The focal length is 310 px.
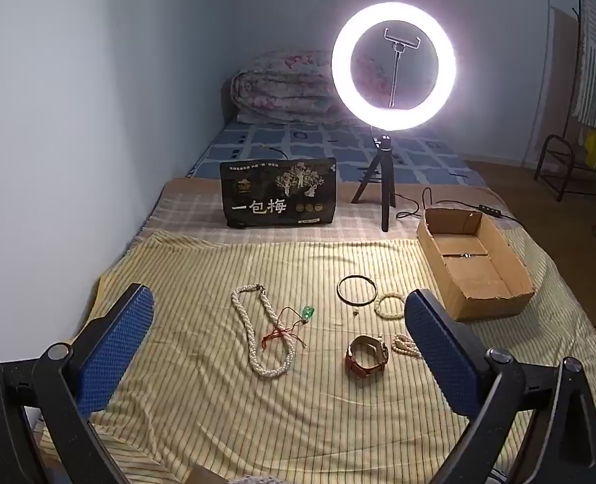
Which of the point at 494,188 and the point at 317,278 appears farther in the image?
the point at 494,188

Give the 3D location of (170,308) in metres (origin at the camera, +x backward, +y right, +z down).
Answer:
(-0.455, -0.202, 0.113)

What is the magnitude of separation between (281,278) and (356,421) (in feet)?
0.924

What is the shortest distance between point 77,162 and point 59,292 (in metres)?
0.213

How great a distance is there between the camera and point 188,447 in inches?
11.41

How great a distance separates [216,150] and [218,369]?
33.95 inches

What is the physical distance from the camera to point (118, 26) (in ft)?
1.317

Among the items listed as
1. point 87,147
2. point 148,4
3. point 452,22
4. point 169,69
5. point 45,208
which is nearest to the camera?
point 45,208

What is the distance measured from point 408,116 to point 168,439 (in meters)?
0.681

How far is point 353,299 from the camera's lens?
499mm

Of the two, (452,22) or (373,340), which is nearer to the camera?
(373,340)

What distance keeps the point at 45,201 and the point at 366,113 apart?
58.3cm

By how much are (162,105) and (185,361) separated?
24.34 inches

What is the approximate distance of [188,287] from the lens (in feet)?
1.619

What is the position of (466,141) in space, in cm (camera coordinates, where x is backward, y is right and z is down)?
(-185.4, 121.7, -67.4)

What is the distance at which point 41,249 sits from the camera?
0.320 m

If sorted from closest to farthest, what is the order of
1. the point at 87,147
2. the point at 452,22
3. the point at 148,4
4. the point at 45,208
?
the point at 45,208, the point at 87,147, the point at 148,4, the point at 452,22

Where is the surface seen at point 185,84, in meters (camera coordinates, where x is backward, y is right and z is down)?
(-0.791, -0.341, -0.474)

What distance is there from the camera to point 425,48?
1.516 feet

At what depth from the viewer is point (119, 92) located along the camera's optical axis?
18.45 inches

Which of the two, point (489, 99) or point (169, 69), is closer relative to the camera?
point (169, 69)

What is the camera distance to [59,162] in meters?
0.342

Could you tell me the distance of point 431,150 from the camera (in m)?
1.144
